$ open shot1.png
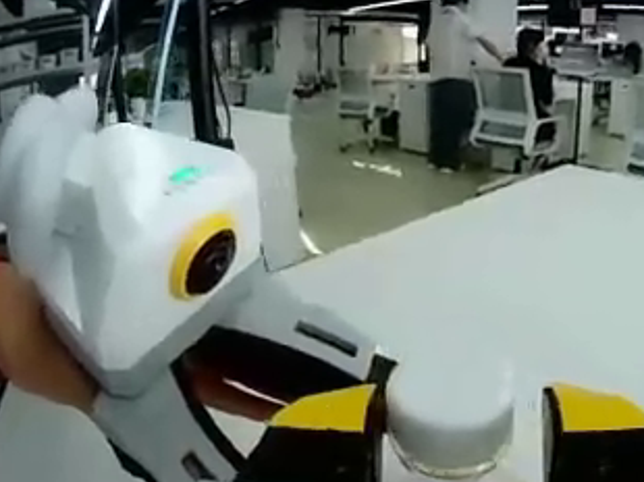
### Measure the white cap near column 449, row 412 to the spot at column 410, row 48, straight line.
Approx. 17.3 ft.

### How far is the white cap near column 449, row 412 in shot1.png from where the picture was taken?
Approx. 0.3 ft.

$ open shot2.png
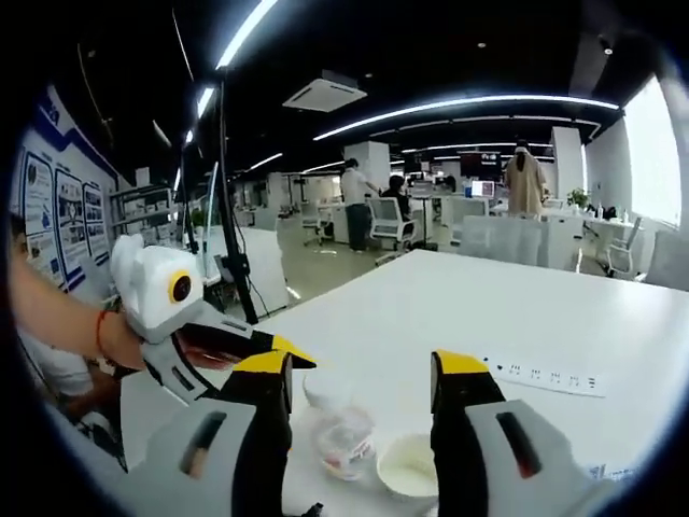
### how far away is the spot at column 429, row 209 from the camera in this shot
Approx. 12.5 ft.

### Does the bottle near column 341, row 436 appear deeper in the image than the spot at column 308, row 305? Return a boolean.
False

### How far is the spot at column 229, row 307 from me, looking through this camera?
Approx. 6.7 ft.

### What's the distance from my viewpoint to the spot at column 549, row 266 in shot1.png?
Approx. 1.6 ft.

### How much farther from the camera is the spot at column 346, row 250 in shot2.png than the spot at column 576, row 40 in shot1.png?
4.4 ft.

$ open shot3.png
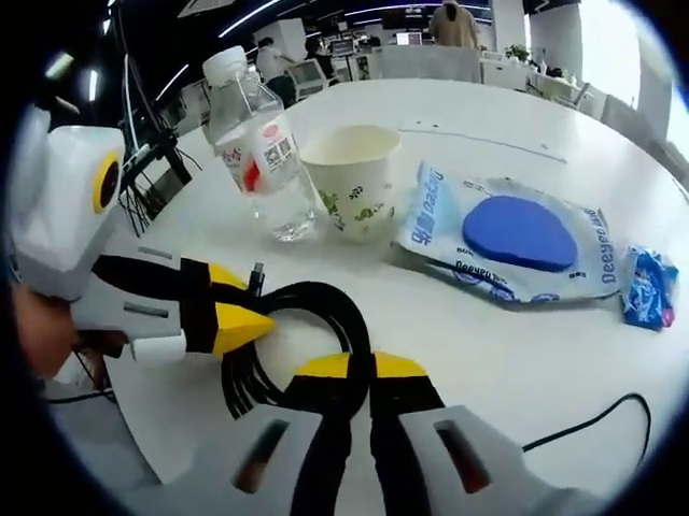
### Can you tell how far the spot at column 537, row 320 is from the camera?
Approx. 0.4 ft.

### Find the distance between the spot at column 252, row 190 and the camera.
Approx. 0.5 ft.

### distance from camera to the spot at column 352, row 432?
Approx. 0.3 ft.

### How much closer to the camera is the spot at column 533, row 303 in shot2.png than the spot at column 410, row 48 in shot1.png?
14.1 ft.

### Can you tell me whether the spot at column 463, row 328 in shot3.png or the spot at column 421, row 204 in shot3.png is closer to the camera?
The spot at column 463, row 328 in shot3.png.

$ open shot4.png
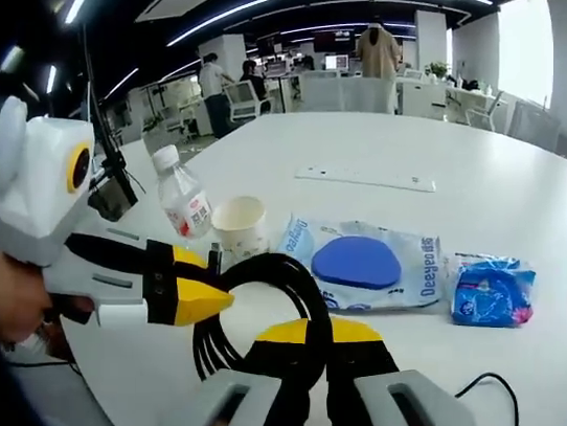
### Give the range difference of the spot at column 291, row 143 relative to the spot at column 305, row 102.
Approx. -1.3 ft.

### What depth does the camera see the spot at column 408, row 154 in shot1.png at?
Approx. 13.9 ft.

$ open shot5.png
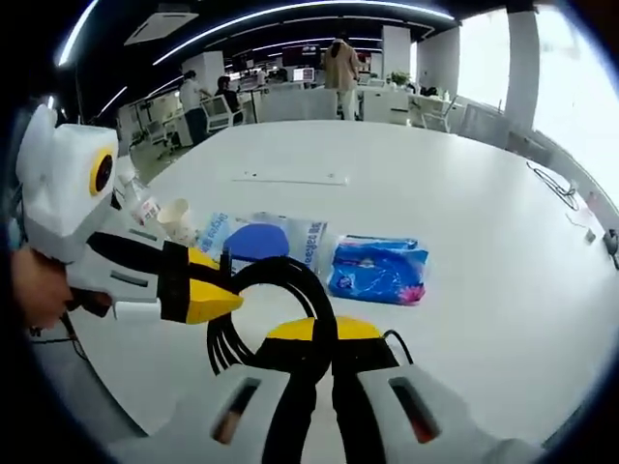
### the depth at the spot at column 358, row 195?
Approx. 1.3 ft.

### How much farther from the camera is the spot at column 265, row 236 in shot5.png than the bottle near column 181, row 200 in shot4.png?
0.2 ft.

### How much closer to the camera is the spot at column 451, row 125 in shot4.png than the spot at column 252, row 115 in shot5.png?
8.3 ft.

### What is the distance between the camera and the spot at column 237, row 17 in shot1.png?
Approx. 16.5 ft.

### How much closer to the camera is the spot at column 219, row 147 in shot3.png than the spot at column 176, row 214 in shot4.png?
0.4 ft.

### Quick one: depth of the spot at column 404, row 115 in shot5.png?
Approx. 13.8 ft.

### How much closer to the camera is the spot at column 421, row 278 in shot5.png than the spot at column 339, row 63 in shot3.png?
7.6 ft.

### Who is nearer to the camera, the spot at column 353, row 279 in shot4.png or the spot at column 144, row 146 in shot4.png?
The spot at column 353, row 279 in shot4.png.

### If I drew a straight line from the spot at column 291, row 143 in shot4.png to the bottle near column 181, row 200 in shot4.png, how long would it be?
Approx. 1.5 ft.

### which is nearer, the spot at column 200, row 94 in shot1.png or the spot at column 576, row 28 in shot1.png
The spot at column 200, row 94 in shot1.png.

